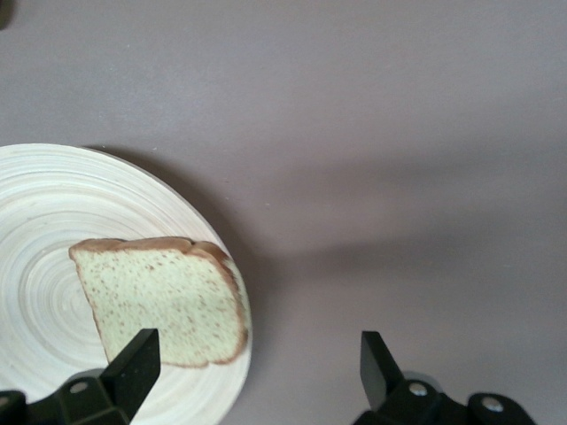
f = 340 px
Question: Tool frame: the plate near x=53, y=230's up/down offset from the tool axis? Give it in inches. Use signs: + is up.
Answer: 1.3

Question: How far forward is the plate near x=53, y=230, measured from the fingertips along where the gripper points? Give it in inches.
Answer: 4.7

Question: Is the plate near x=53, y=230 further left than the gripper is? (yes/no)
Answer: Yes.

